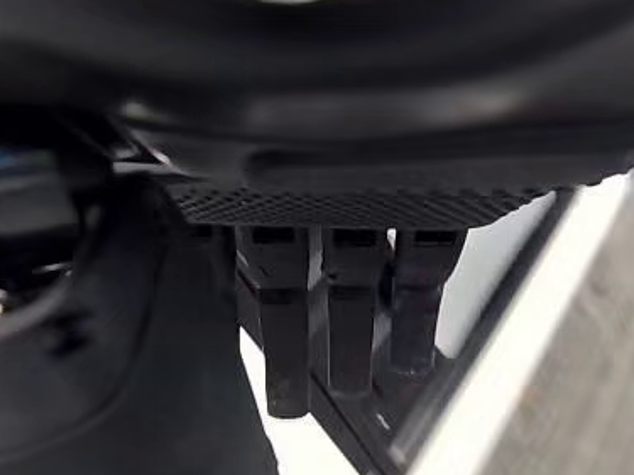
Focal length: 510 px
the surface at 288,391 depth value (centimeters):
14.8
the surface at 431,185 depth value (centimeters):
6.8
the surface at 10,245 depth value (centimeters):
5.3
the surface at 452,58 depth value (centimeters):
5.1
the surface at 269,136 depth value (centimeters):
5.6
the surface at 224,316 depth value (centimeters):
6.8
depth at the surface at 180,83 (centimeters):
5.2
d(the surface at 269,136, the surface at 180,83) (centimeters):
1.0
